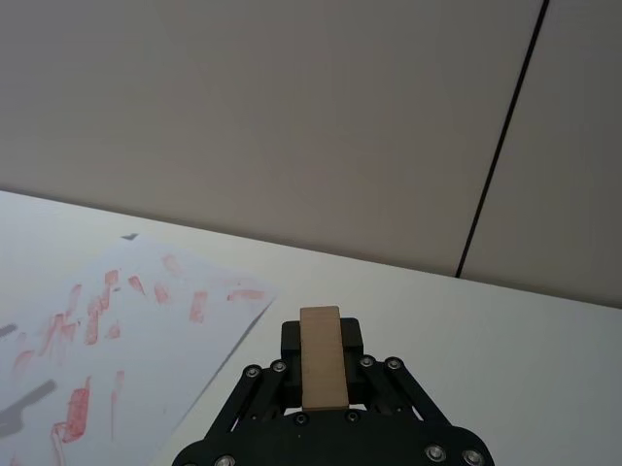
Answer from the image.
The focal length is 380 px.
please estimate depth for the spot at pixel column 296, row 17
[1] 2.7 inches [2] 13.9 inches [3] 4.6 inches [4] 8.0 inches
2
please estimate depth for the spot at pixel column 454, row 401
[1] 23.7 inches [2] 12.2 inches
2
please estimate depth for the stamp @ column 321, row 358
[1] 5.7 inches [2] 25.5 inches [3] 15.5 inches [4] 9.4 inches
1
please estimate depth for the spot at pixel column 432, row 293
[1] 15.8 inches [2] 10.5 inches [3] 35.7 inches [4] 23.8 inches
1
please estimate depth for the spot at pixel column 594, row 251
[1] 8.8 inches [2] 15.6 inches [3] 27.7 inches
2
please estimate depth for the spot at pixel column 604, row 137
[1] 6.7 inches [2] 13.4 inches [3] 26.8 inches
2
